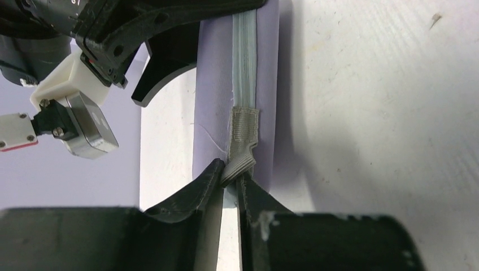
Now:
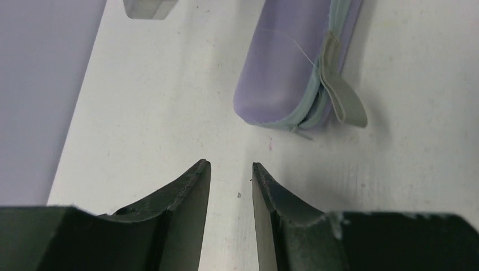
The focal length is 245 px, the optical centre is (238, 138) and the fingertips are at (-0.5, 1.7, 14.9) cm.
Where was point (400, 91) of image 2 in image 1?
[348, 110]
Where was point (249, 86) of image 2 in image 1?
[195, 165]
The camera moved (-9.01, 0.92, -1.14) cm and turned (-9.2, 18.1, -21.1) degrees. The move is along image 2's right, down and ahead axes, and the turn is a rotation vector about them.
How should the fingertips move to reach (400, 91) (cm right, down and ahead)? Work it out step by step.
Same point in image 1: (348, 110)
Lens distortion: small
With the camera's turn undone = (348, 110) rotated by (9.2, -18.1, 21.1) degrees = (276, 100)
Parallax in x = 276 - 400 = -124 px
Pixels from centre = 276 - 238 = 38 px
Depth = (focal length * move right - pixels from centre * move ahead) / parallax = (245 * (-9.01) - 38 * (-1.14)) / (-124) = (-2207.45 - (-43.32)) / (-124) = -2164.13 / (-124) = 17.5 cm
Right of the camera ~ 11.8 cm
Down from the camera ~ -3.4 cm
Offset = (right, down, depth) - fingertips = (11.8, -3.4, 17.5) - (-0.5, 1.7, 14.9) = (12.3, -5.1, 2.6) cm
Between the fingers? no
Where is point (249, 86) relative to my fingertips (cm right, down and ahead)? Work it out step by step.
Same point in image 1: (195, 165)
Lens distortion: small
With the camera's turn undone = (195, 165) rotated by (9.2, -18.1, 21.1) degrees = (109, 92)
Parallax in x = 109 - 249 = -140 px
Pixels from centre = 109 - 238 = -129 px
Depth = (focal length * move right - pixels from centre * move ahead) / parallax = (245 * (-9.01) - (-129) * (-1.14)) / (-140) = (-2207.45 - 147.06) / (-140) = -2354.51 / (-140) = 16.8 cm
Right of the camera = (x - centre x) * depth / focal length = (249 - 238) * 16.8 / 245 = 0.8 cm
Down from the camera = (y - centre y) * depth / focal length = (86 - 138) * 16.8 / 245 = -3.6 cm
Offset = (right, down, depth) - fingertips = (0.8, -3.6, 16.8) - (-0.5, 1.7, 14.9) = (1.3, -5.3, 1.9) cm
Between the fingers? no
